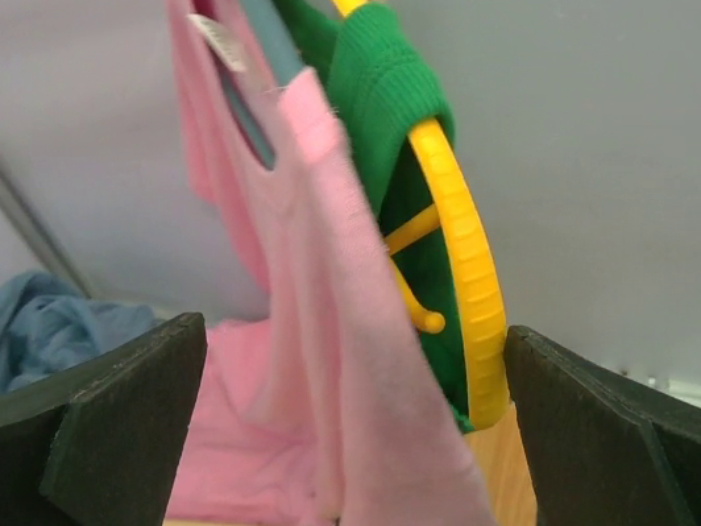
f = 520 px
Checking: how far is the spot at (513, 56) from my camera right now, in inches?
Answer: About 14.5in from the camera.
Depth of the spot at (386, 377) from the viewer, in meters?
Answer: About 0.161m from the camera.
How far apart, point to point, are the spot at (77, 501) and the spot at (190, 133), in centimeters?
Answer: That's roughly 42.5cm.
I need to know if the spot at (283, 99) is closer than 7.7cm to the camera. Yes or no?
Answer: No
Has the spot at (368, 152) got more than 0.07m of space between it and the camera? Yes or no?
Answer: Yes
